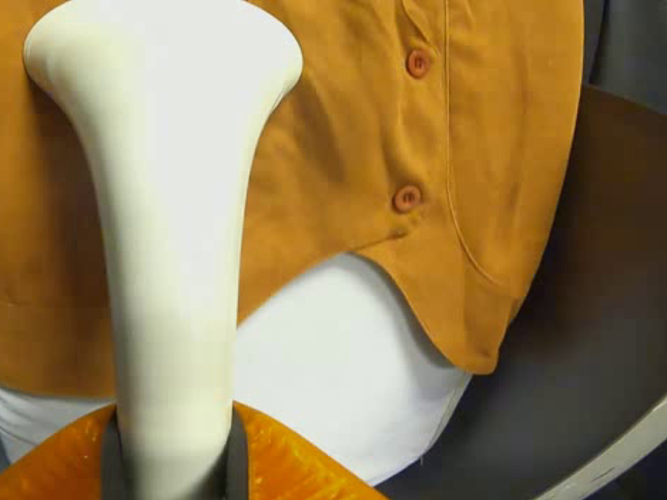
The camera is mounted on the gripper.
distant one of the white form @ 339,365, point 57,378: The white form @ 339,365
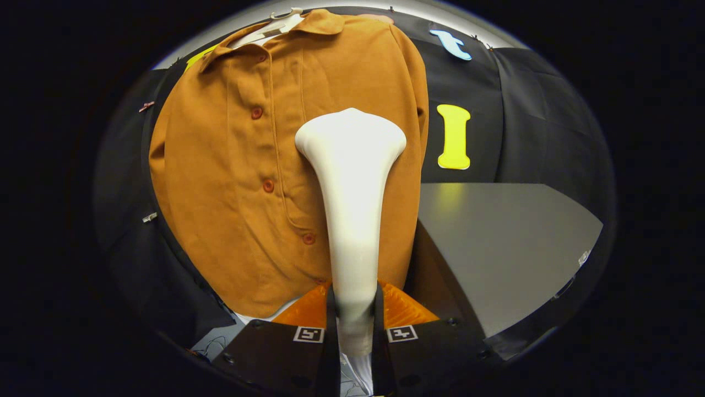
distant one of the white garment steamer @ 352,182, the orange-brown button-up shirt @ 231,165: The orange-brown button-up shirt
